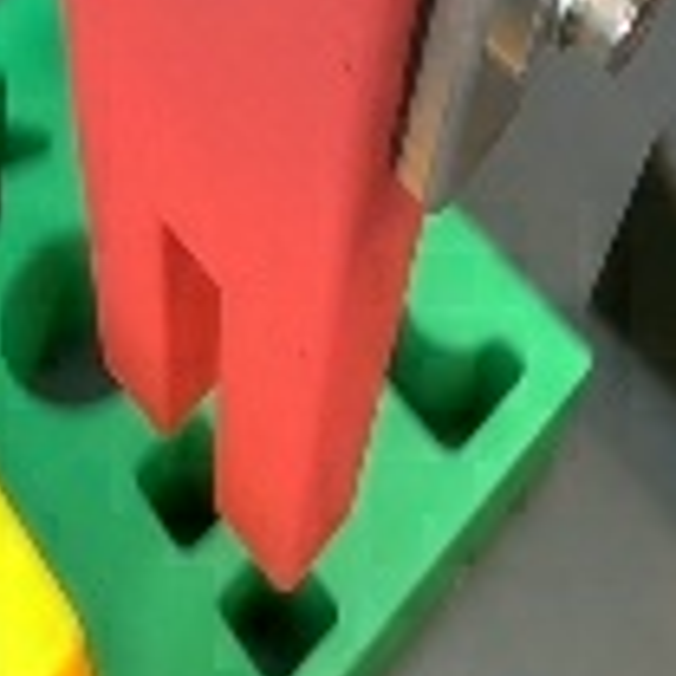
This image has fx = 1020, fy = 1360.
- Checking: how far is the spot at pixel [354, 230] from my camera right now in millimetres? Digits only.
= 143
- Checking: how far is the spot at pixel [451, 126] from my camera right now in millimetres? Digits only.
= 126
- Checking: how far is the spot at pixel [302, 497] from my camera right now in millimetres? Digits only.
= 199
- Checking: how far is the spot at pixel [3, 42] from my camera right now in millimetres? Digits only.
= 372
- Checking: how far is the spot at pixel [198, 217] from my camera right now in millimetres? Digits only.
= 168
- Checking: how far is the spot at pixel [165, 204] from my camera right now in millimetres? Digits only.
= 176
- How far does the spot at pixel [198, 217] sit from the spot at pixel [302, 497] in millimetres? Digits only.
= 51
